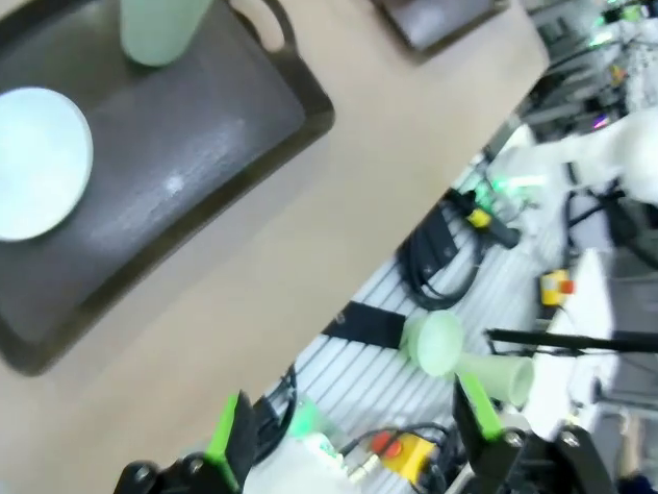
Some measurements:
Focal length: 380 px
<question>the depth at pixel (209, 51)? Tell me briefly.</question>
<answer>The camera is separated from pixel (209, 51) by 0.327 m.</answer>
<question>Report the point-to-point distance between pixel (3, 222) and pixel (91, 344). Tell me briefly.</question>
<answer>Straight-line distance, pixel (3, 222) to pixel (91, 344): 0.124 m.</answer>
<question>Give the 3D distance separating pixel (96, 403) and pixel (209, 51). Tell me briefly.</question>
<answer>The distance from pixel (96, 403) to pixel (209, 51) is 0.344 m.</answer>
<question>Range to pixel (249, 46)? Tell me briefly.</question>
<answer>The z-distance from the camera to pixel (249, 46) is 0.355 m.</answer>
<question>What's the additional depth of pixel (91, 344) compared with pixel (15, 202)? Tell me briefly.</question>
<answer>From the viewpoint, pixel (91, 344) is farther than pixel (15, 202) by approximately 0.053 m.</answer>
<question>Figure out whether pixel (96, 403) or pixel (3, 222) is nearer the camera. Tell me briefly.</question>
<answer>Between pixel (3, 222) and pixel (96, 403), the lens is nearest to pixel (3, 222).</answer>
<question>Taking depth into account, what's the distance between pixel (243, 19) and pixel (249, 46)? Tell me briefly.</question>
<answer>The 3D distance between pixel (243, 19) and pixel (249, 46) comes to 0.035 m.</answer>
<question>How far is pixel (243, 19) from where the picture was taken? Tell me briefly.</question>
<answer>Seen from the camera, pixel (243, 19) lies at a depth of 0.349 m.</answer>
